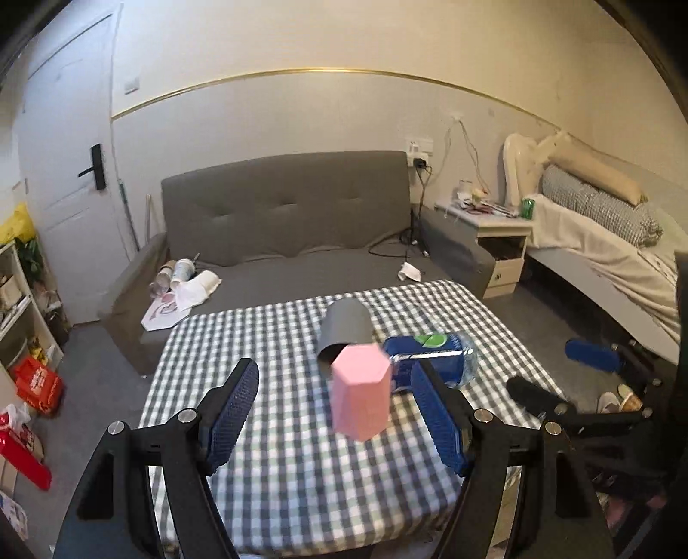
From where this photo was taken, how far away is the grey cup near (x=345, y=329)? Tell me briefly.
Approximately 31.7 cm.

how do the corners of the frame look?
Dark, with wide-angle distortion

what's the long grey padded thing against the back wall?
A sofa

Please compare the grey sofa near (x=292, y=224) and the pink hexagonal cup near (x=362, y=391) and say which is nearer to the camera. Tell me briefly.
The pink hexagonal cup is nearer the lens.

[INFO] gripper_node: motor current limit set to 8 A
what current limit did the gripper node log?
The motor current limit was set to 8 A.

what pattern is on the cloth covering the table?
It has a dark and white checked pattern.

